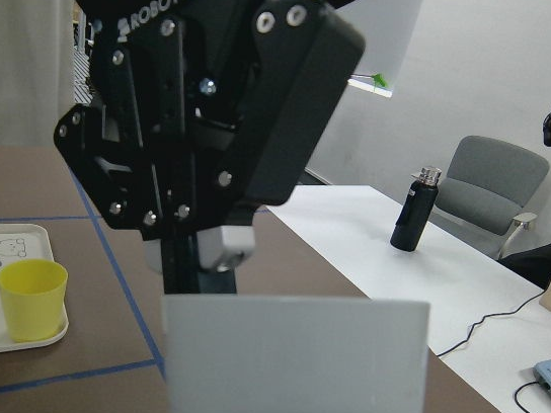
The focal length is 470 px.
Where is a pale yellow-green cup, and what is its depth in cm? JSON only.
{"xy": [31, 284], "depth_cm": 58.1}
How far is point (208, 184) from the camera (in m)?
0.163
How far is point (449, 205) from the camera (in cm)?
255.1
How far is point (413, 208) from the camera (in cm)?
123.0
